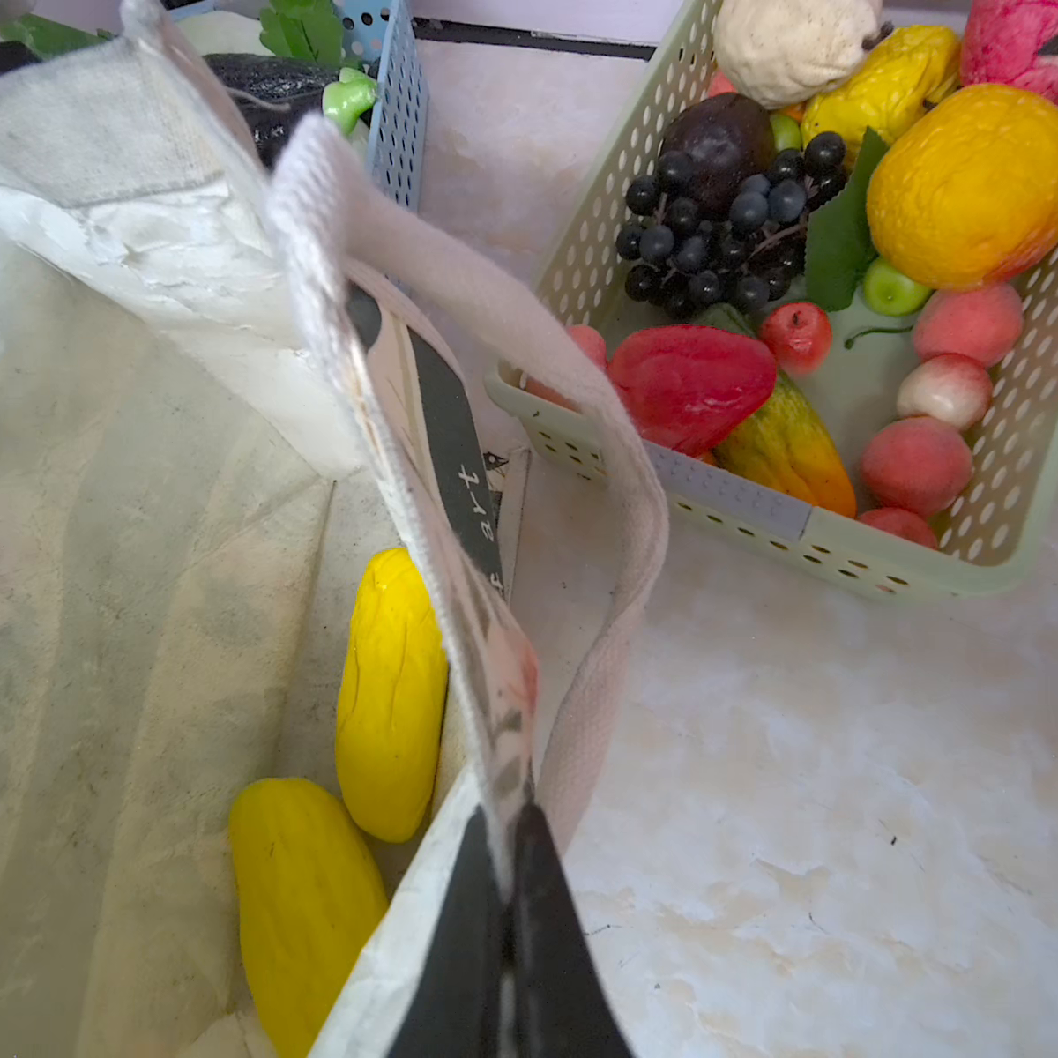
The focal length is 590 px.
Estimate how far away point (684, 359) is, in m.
0.24
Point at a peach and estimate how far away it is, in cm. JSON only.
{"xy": [914, 465], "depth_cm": 25.0}
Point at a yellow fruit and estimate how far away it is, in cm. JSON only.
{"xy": [973, 196], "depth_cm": 23.0}
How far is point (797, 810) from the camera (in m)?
0.25
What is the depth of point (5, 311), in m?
0.17
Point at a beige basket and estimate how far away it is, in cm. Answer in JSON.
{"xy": [991, 526], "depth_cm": 21.5}
